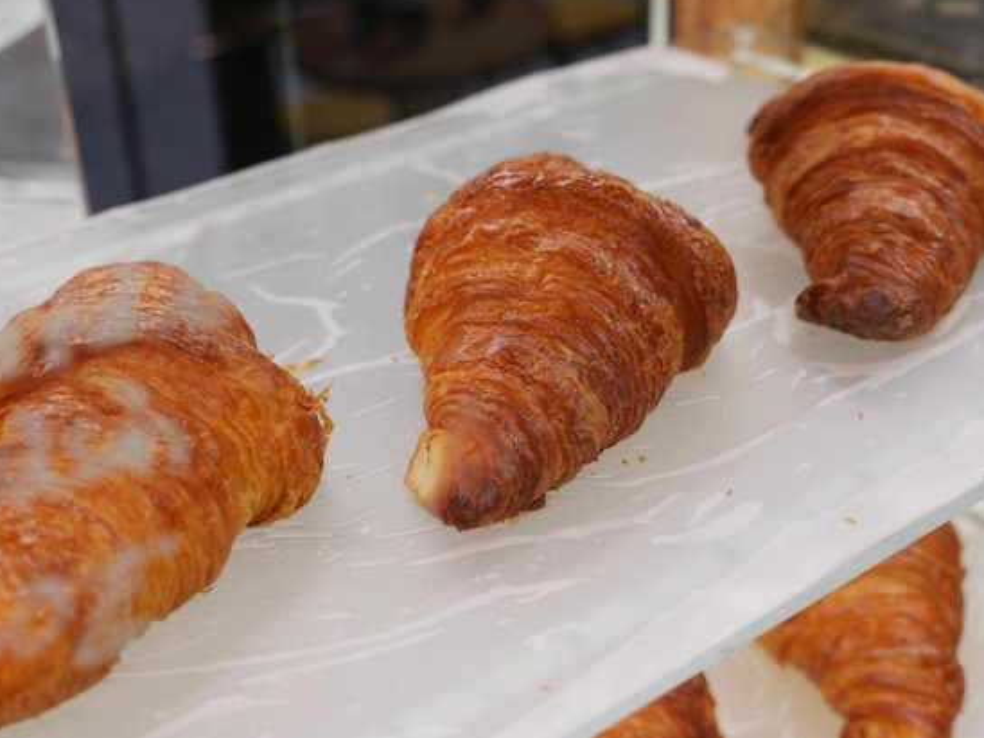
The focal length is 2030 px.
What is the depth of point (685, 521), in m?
0.574
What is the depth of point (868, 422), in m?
0.614
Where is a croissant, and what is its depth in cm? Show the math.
Pixel: (548, 329)
Opposite edges: (430, 509), (641, 193)
Size in the image = sqrt((641 - 430)^2 + (509 - 193)^2) = 380 px
Physical size: about 11.0 cm
Distance = focal length * physical size / size in the image = 2030 * 11.0 / 380 = 58.8 cm
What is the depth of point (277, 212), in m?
0.738
